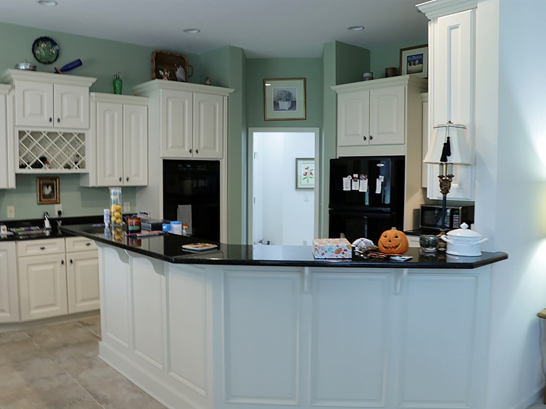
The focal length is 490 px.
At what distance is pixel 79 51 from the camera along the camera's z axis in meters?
5.11

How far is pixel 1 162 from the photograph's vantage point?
445 cm

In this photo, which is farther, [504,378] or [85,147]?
[85,147]

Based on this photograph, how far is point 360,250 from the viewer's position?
2713 mm

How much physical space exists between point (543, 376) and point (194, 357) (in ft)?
7.50

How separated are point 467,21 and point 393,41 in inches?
108

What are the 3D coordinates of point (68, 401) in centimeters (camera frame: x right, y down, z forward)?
(-130, 125, 309)

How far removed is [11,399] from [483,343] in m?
2.90

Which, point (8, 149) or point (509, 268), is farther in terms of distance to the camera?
point (8, 149)

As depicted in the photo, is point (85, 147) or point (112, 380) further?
point (85, 147)

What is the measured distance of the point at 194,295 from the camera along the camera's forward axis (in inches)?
110

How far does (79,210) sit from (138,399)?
2.72 meters

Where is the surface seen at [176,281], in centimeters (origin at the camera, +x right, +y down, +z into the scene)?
(-58, 46, 292)

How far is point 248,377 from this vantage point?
2.69 m

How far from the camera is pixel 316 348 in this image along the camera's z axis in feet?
8.67

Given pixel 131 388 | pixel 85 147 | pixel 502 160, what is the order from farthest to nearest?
pixel 85 147, pixel 131 388, pixel 502 160

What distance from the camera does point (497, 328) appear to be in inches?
107

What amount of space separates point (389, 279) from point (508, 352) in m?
0.90

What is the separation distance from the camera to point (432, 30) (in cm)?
291

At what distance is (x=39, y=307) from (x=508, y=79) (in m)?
4.26

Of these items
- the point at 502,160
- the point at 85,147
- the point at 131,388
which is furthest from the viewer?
the point at 85,147

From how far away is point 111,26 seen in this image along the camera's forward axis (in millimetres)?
4799

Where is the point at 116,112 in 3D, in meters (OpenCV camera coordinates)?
(-1.63, -0.96, 5.06)
